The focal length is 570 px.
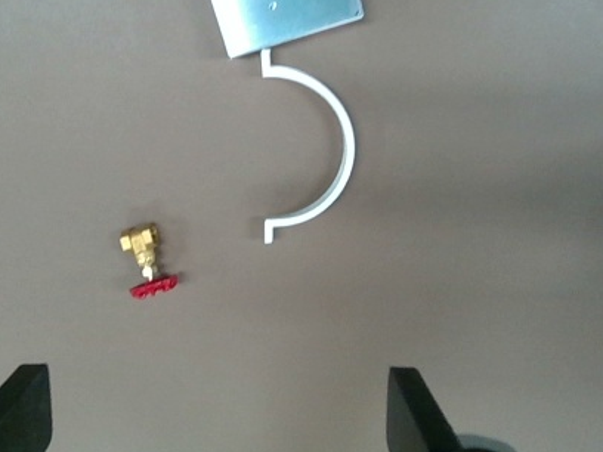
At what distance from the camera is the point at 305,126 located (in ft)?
1.930

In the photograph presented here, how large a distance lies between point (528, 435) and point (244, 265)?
400 millimetres

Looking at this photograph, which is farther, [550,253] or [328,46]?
[550,253]

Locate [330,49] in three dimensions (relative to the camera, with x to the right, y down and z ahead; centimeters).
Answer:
(2.8, -17.7, 56.4)

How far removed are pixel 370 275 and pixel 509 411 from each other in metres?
0.243

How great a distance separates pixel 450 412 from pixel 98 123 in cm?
52.1

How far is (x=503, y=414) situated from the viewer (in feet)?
2.335

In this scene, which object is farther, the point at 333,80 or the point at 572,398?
the point at 572,398

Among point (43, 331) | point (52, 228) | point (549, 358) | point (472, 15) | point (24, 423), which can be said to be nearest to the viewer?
point (24, 423)

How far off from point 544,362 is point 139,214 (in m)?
0.489

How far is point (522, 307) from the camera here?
66.8 centimetres

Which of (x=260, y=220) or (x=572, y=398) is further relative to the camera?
(x=572, y=398)

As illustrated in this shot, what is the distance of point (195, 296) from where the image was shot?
643mm

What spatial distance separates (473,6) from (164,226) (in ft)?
1.271

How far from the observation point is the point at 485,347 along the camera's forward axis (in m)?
0.682

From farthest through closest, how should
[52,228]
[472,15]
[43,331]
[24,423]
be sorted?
[43,331]
[52,228]
[472,15]
[24,423]

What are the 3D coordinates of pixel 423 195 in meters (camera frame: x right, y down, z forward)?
(0.128, -0.033, 0.619)

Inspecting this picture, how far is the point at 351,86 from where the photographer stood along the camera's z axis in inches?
22.75

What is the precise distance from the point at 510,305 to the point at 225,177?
348 millimetres

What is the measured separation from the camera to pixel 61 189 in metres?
0.595

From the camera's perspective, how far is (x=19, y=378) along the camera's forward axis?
14.1 cm

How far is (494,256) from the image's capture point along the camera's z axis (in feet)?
2.120

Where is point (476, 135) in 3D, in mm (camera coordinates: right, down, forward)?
(180, -95, 601)
